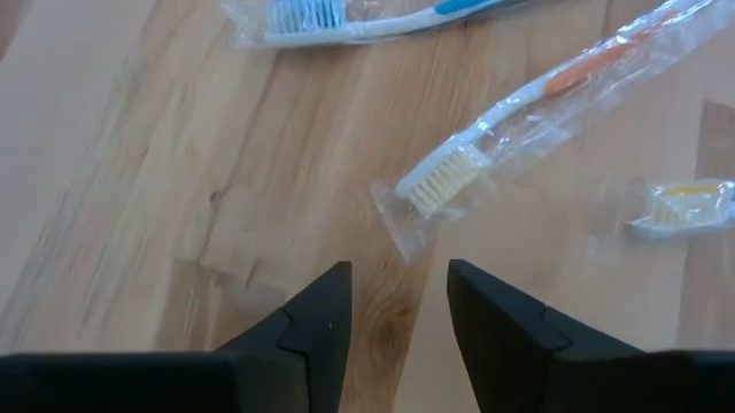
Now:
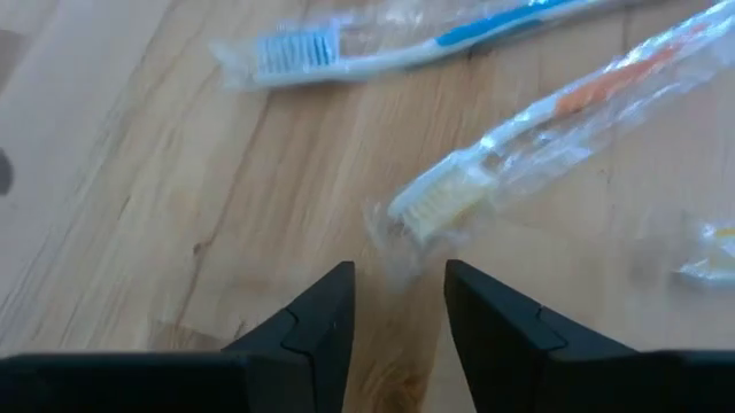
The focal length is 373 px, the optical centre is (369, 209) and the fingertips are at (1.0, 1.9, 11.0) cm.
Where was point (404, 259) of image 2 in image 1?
[410, 233]
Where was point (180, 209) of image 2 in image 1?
[195, 160]
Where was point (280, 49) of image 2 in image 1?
[290, 11]
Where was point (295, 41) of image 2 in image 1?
[304, 4]
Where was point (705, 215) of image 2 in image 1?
[657, 178]
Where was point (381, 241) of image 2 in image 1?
[389, 217]
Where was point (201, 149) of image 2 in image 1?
[214, 104]
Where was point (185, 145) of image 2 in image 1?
[199, 99]
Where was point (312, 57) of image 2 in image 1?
[320, 20]
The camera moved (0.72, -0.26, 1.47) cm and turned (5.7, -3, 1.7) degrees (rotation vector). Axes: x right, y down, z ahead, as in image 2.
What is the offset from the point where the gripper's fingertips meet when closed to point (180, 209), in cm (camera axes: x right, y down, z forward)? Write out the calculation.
Match in image 1: (195, 160)
Lens distortion: small
Corrected for the turn = (195, 160) rotated by (-5.7, 3, -1.7) degrees = (219, 203)
Shift in x = 219 - 180 = 39 px
Pixels from centre = 219 - 369 = -150 px
Depth = (focal length * move right - pixels from centre * move ahead) / shift = (373 * 0.72 - (-150) * 1.47) / 39 = (268.56 - (-220.5)) / 39 = 489.06 / 39 = 12.5 cm
Right of the camera = (x - centre x) * depth / focal length = (180 - 369) * 12.5 / 373 = -6.3 cm
Down from the camera = (y - centre y) * depth / focal length = (209 - 209) * 12.5 / 373 = 0.0 cm
Offset = (right, down, depth) - fingertips = (-6.3, 0.0, 12.5) - (1.0, 1.9, 11.0) = (-7.3, -1.9, 1.5) cm
Is that point where the fingertips would close? no
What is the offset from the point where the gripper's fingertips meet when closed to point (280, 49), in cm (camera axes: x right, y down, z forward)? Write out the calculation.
Match in image 1: (290, 11)
Lens distortion: small
Corrected for the turn = (290, 11) rotated by (-5.7, 3, -1.7) degrees = (308, 60)
Shift in x = 308 - 280 = 28 px
Pixels from centre = 308 - 369 = -61 px
Depth = (focal length * move right - pixels from centre * move ahead) / shift = (373 * 0.72 - (-61) * 1.47) / 28 = (268.56 - (-89.67)) / 28 = 358.23 / 28 = 12.8 cm
Right of the camera = (x - centre x) * depth / focal length = (280 - 369) * 12.8 / 373 = -3.1 cm
Down from the camera = (y - centre y) * depth / focal length = (49 - 209) * 12.8 / 373 = -5.5 cm
Offset = (right, down, depth) - fingertips = (-3.1, -5.5, 12.8) - (1.0, 1.9, 11.0) = (-4.1, -7.4, 1.8) cm
Is that point where the fingertips would close? no
